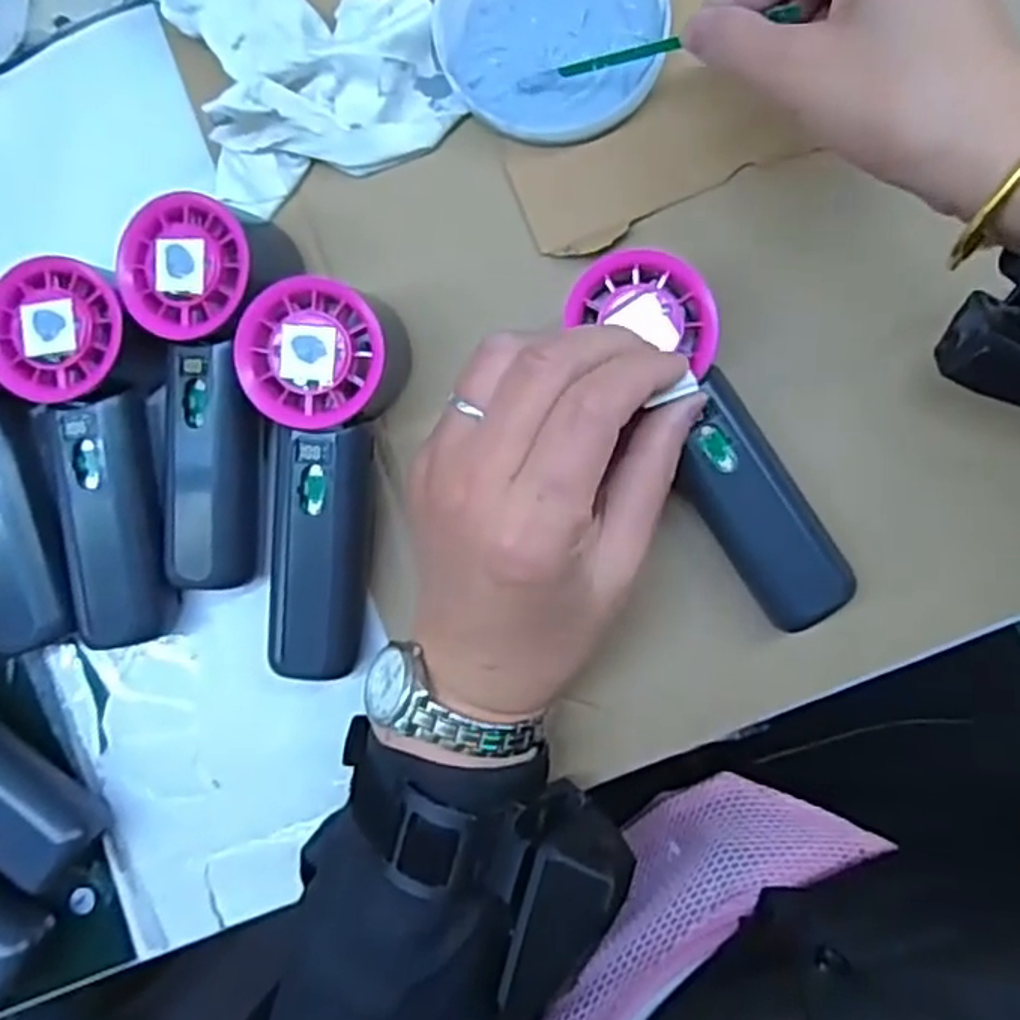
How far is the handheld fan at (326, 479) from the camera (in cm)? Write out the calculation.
Edge pixels: (321, 275), (321, 680)
Actual size: about 16.2 cm
Size in pixels = 680 - 275 = 405 px
Focal length: about 880 px
Distance from the camera = focal length * actual size / size in pixels = 880 * 16.2 / 405 = 35.2 cm
